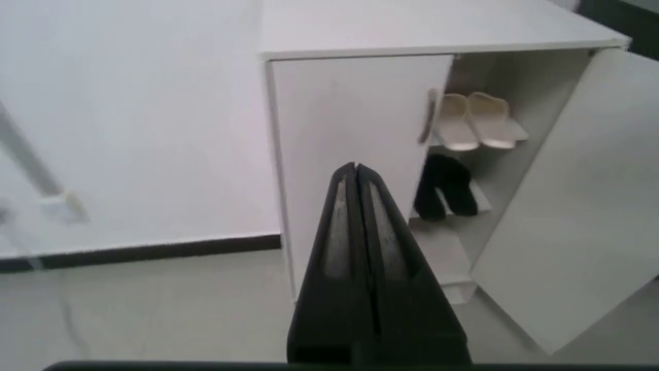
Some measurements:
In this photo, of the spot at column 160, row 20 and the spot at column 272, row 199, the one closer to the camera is the spot at column 160, row 20.
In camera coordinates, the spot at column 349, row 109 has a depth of 0.44 m.
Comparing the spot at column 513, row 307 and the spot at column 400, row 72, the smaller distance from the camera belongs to the spot at column 400, row 72.
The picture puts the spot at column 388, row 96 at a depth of 0.44 m.
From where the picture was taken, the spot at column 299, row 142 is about 0.47 m away.
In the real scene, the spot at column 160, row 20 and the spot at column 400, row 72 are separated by 0.44 m, point to point.
